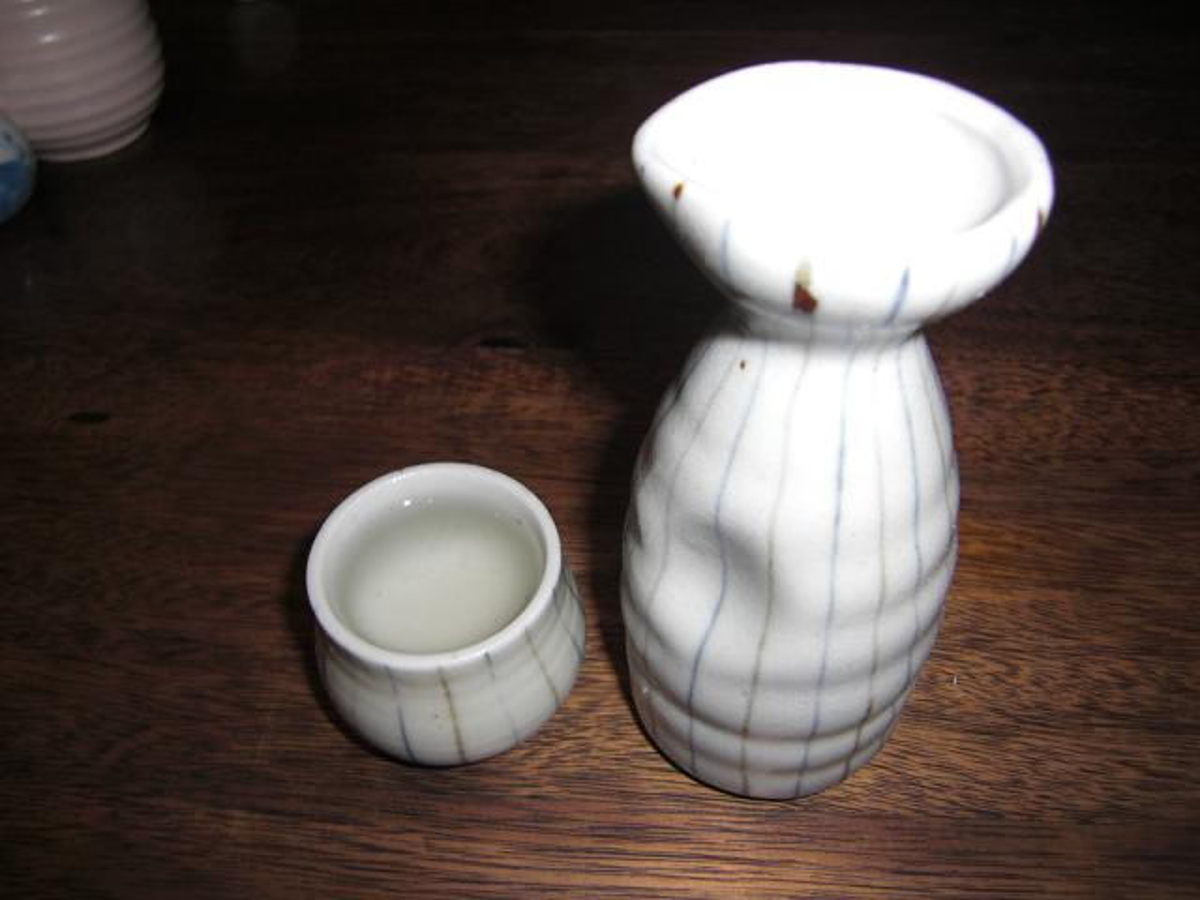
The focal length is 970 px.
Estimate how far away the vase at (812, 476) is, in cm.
17.6
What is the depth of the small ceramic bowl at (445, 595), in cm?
21.2
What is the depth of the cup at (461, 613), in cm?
21.2
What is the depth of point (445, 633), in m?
0.188
